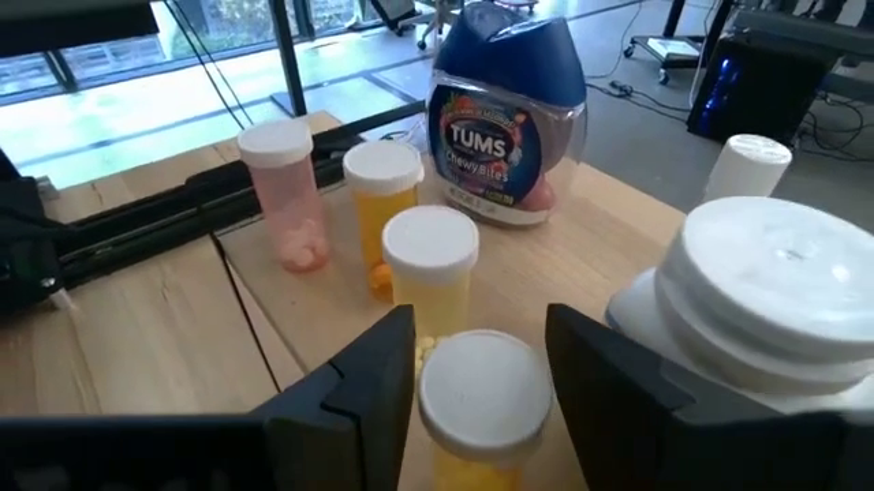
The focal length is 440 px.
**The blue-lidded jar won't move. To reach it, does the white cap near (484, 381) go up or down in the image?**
Up

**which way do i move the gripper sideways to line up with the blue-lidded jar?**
Right

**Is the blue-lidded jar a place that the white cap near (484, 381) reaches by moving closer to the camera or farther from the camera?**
Farther

